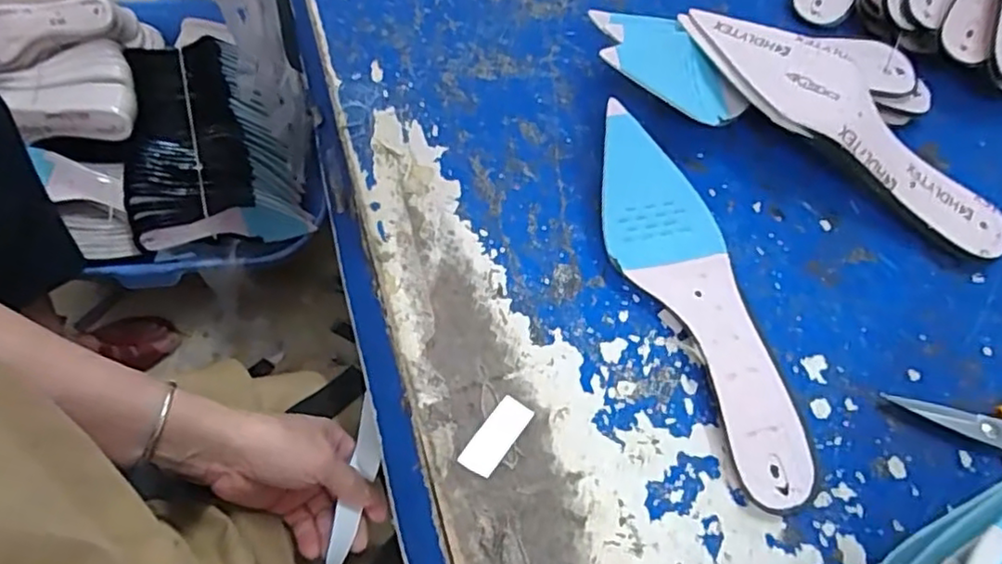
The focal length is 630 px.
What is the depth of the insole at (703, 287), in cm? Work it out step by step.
Edge pixels: (603, 139), (811, 494)
True span ≈ 24.7 cm
Span in the image = √((811 - 603)² + (494 - 139)²) = 411 px
Depth = focal length × true span / span in the image = 630 × 24.7 / 411 = 37.9 cm
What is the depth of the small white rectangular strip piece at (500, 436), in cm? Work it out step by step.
Edge pixels: (521, 402), (470, 471)
True span ≈ 4.8 cm
Span in the image = √((521 - 470)² + (471 - 402)²) = 86 px
Depth = focal length × true span / span in the image = 630 × 4.8 / 86 = 35.2 cm
